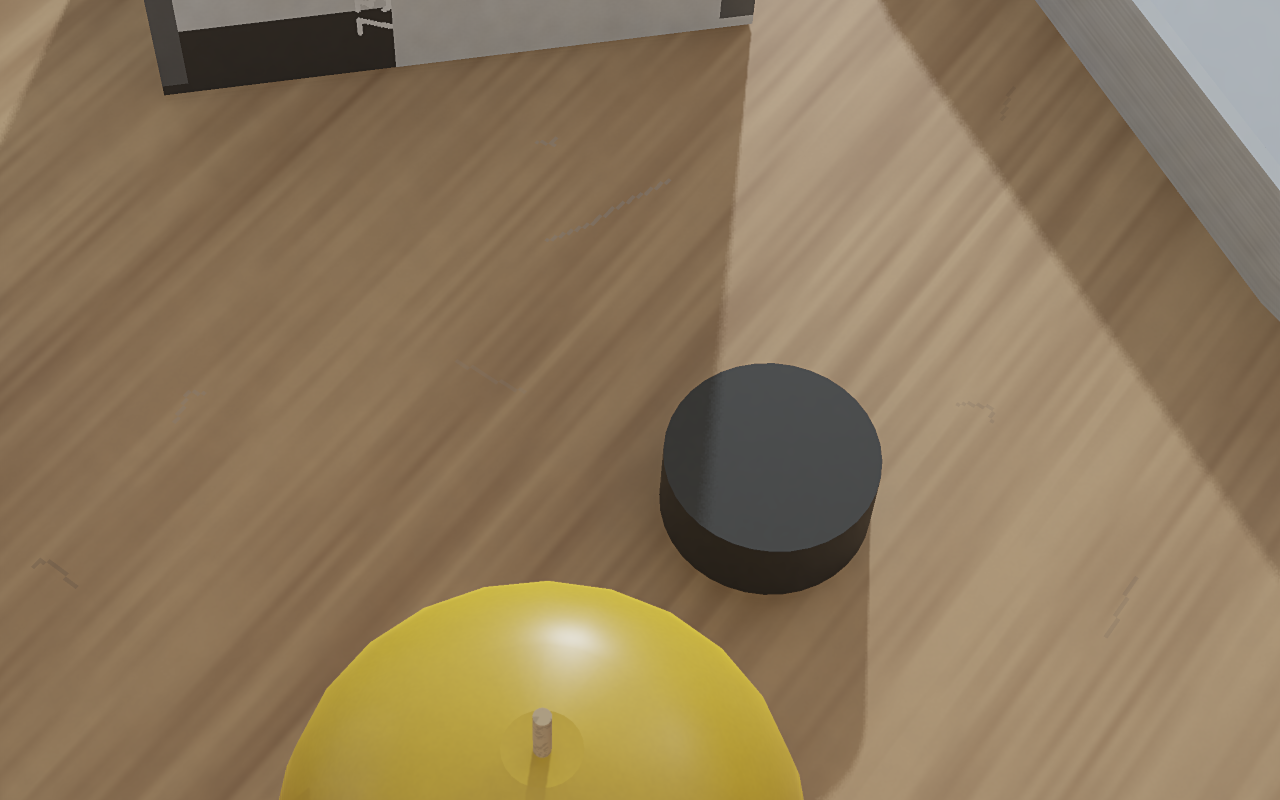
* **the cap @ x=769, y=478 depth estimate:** 390 mm.
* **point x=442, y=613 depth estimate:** 325 mm.
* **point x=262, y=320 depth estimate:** 423 mm.
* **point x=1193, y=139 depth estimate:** 434 mm.
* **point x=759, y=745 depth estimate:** 318 mm.
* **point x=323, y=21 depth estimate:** 440 mm.
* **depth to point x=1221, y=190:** 432 mm.
